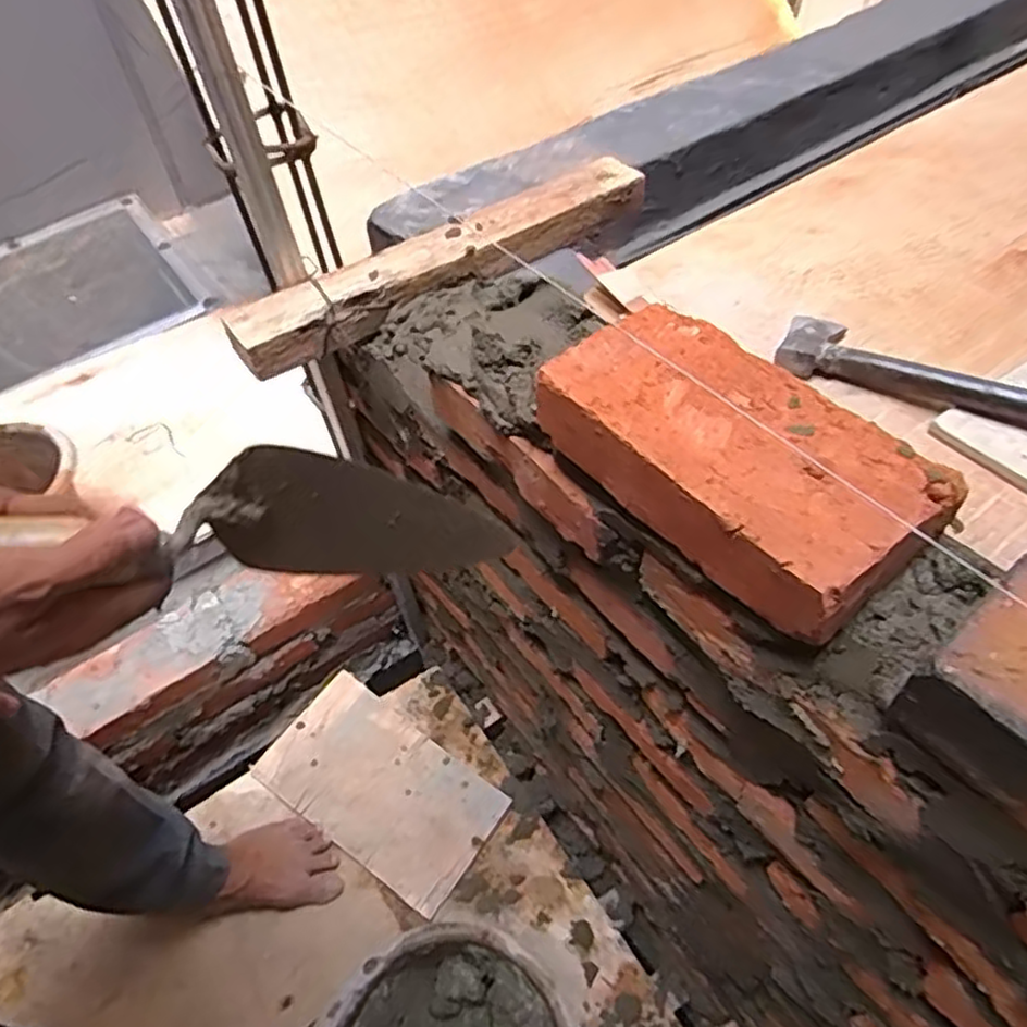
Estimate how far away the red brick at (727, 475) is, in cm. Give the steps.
Edges: (551, 359), (903, 570)
Actual size ≈ 21.2 cm
Apparent size = √((903 - 551)² + (570 - 359)²) = 410 px
Focal length ≈ 750 px
Depth = focal length · actual size / apparent size = 750 · 21.2 / 410 = 38.8 cm
